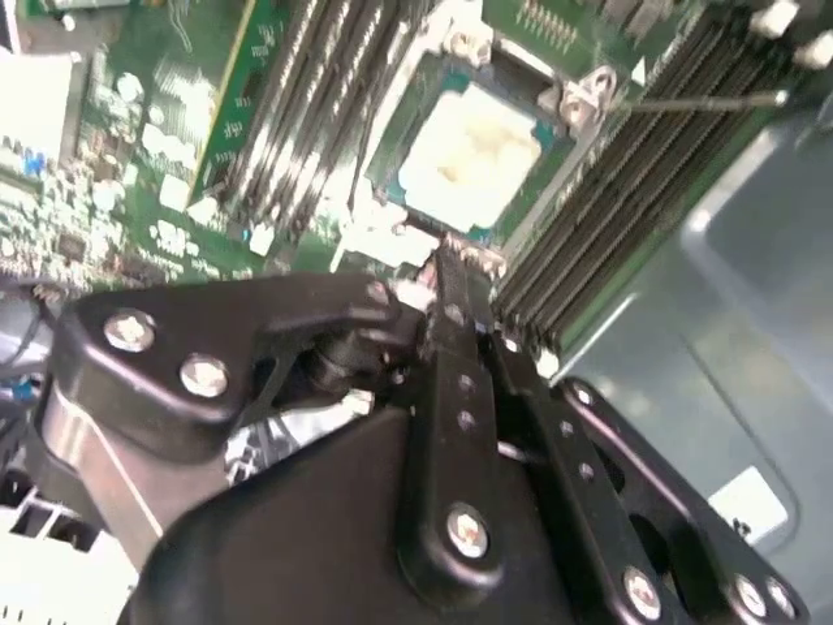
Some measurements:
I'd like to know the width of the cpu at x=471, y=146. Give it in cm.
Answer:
4.4 cm.
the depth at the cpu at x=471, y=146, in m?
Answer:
0.189 m.
